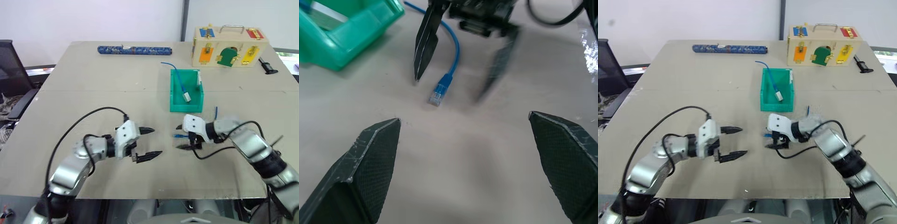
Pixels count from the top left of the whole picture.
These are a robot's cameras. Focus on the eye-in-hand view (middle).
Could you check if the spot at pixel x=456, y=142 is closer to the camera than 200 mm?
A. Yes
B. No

A

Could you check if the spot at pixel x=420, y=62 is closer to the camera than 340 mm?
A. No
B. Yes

B

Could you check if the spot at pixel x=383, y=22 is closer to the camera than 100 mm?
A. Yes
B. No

B

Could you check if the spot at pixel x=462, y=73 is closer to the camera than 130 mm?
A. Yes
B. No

B

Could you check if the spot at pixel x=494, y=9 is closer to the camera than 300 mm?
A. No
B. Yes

B

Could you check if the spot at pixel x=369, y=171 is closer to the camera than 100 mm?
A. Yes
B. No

A

